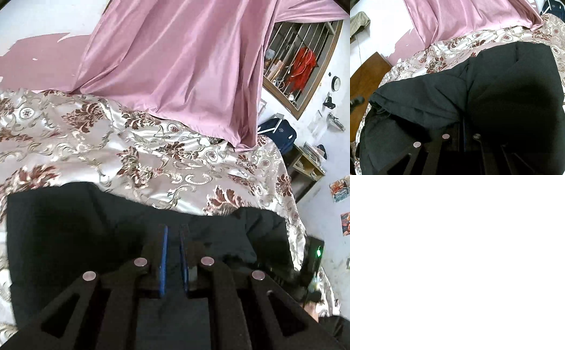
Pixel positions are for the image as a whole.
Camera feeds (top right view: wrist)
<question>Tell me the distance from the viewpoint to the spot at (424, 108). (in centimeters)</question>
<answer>About 12.3 cm from the camera.</answer>
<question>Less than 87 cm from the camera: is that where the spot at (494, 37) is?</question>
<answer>Yes.</answer>
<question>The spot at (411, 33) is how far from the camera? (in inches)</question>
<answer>It's roughly 33.5 in from the lens.</answer>
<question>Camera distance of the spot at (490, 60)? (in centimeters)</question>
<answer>12.8 cm or so.</answer>
